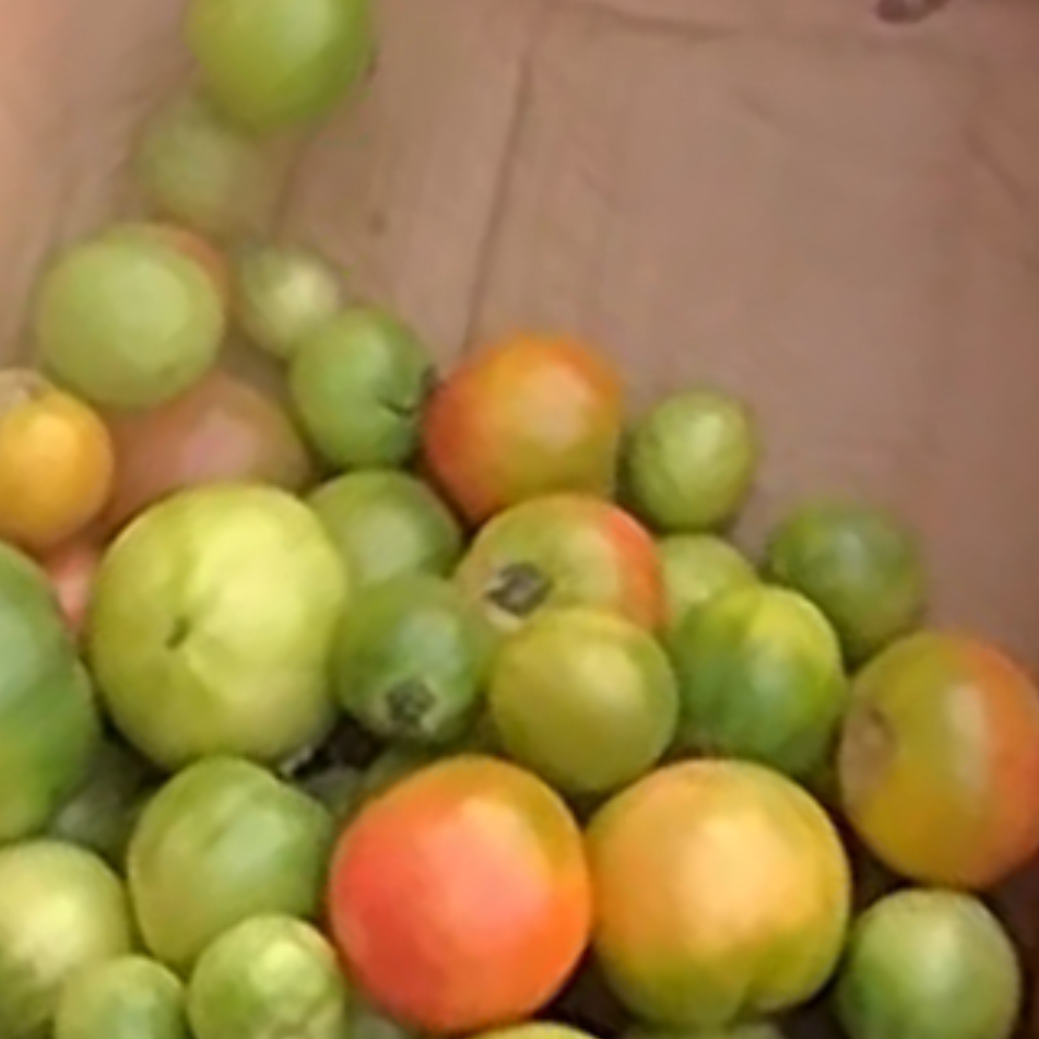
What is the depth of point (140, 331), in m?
0.574
